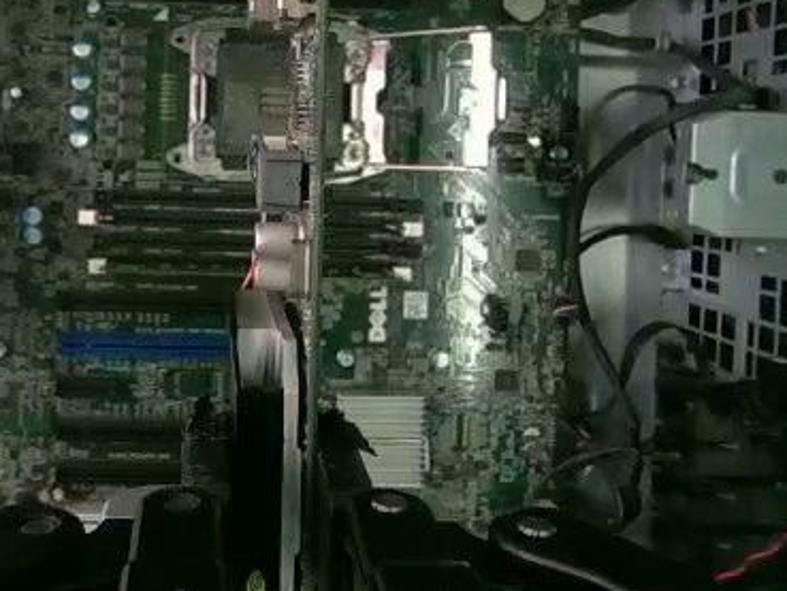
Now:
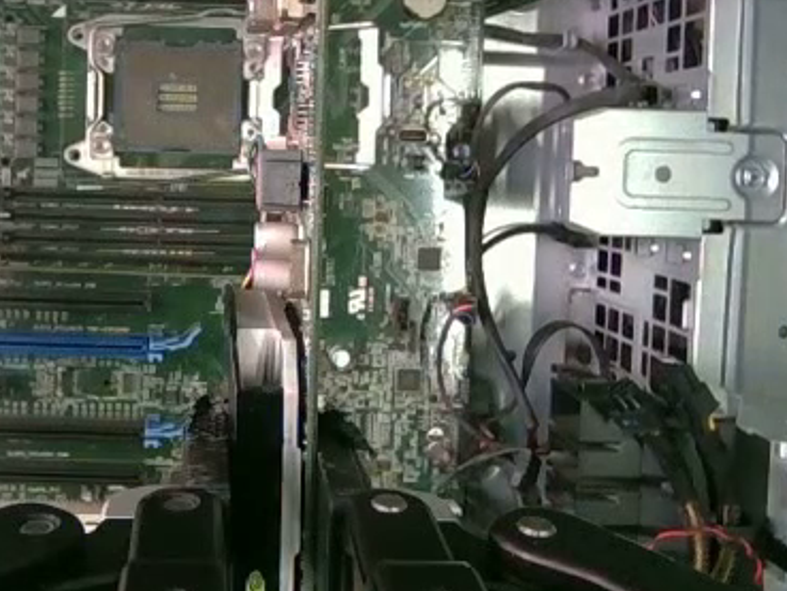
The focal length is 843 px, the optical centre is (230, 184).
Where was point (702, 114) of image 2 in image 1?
out of view
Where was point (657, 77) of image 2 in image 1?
[763, 80]
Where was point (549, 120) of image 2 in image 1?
[663, 123]
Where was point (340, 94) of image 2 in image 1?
[442, 98]
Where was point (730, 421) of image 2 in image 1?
out of view
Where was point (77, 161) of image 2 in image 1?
[179, 163]
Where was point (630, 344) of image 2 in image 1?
[731, 345]
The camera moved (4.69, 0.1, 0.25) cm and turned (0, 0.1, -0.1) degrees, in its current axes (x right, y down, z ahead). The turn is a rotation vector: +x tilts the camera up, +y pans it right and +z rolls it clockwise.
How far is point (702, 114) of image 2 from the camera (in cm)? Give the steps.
Same point in image 1: out of view, so can't triangulate
Depth by eye ≈ 31.8 cm
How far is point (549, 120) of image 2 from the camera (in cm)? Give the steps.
Same point in image 1: (663, 123)
Lens distortion: small
With the camera's turn undone = (663, 123) rotated by (0, -0.1, 0.1) degrees = (661, 124)
Shift in x = 661 − 549 = 112 px
Pixels from centre = 661 − 230 = 431 px
Depth = (focal length × move right − pixels from centre × move ahead) / shift = (843 × 4.69 − 431 × 0.25) / 112 = (3953.67 − 107.75) / 112 = 3845.92 / 112 = 34.3 cm
